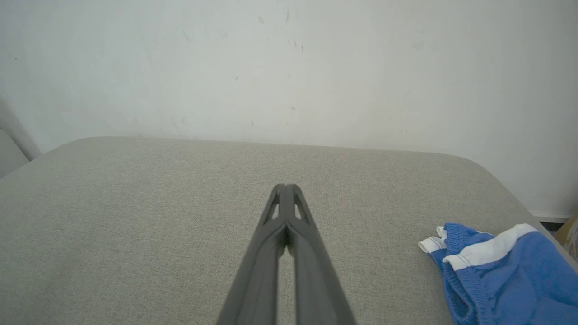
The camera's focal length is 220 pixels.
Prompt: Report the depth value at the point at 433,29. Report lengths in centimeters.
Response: Around 46.9 centimeters

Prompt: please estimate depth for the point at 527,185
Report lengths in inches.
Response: Around 25.5 inches

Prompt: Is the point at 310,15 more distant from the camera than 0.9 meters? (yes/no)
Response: No

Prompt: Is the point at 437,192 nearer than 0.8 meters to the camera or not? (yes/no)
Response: Yes

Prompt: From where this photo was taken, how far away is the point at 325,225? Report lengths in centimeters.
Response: Around 31.3 centimeters

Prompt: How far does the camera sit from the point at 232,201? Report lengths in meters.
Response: Around 0.350 meters

